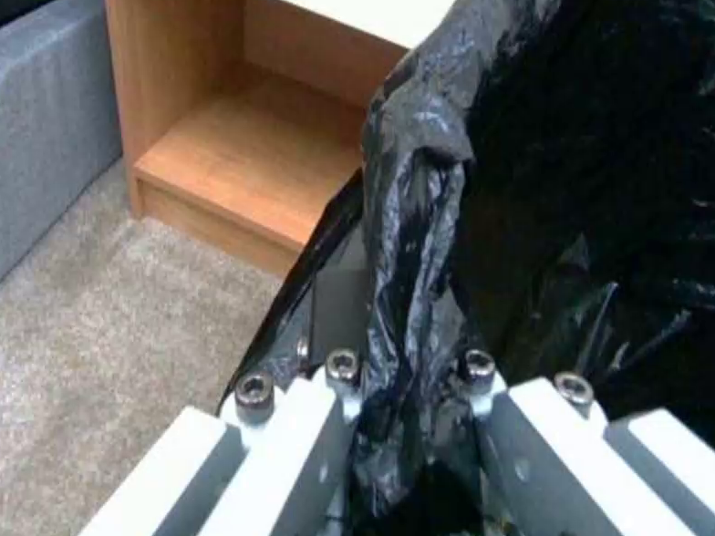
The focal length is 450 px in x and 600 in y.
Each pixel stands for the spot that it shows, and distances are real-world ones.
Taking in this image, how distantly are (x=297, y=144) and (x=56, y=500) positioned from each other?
43.7cm

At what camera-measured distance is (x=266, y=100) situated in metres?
0.71

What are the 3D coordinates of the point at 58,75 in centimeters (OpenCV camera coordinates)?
(-35.2, -17.0, 50.3)

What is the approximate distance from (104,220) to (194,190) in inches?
5.55

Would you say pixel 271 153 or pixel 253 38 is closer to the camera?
pixel 271 153

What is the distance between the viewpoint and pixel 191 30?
0.59 metres

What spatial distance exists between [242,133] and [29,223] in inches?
10.97

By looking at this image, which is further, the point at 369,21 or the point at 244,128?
the point at 244,128

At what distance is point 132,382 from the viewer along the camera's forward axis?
0.46 m

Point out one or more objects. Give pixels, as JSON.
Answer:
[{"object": "crinkled bag", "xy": [413, 235]}]

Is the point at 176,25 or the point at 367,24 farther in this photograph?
the point at 176,25

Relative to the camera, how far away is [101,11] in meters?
0.55

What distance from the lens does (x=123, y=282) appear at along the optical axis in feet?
1.75

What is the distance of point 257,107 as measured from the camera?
690 millimetres

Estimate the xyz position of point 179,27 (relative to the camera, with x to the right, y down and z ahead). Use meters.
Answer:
(-0.232, -0.235, 0.564)

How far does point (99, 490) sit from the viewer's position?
0.40 metres

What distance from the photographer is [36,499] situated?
38.0cm

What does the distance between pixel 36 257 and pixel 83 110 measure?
15.1cm
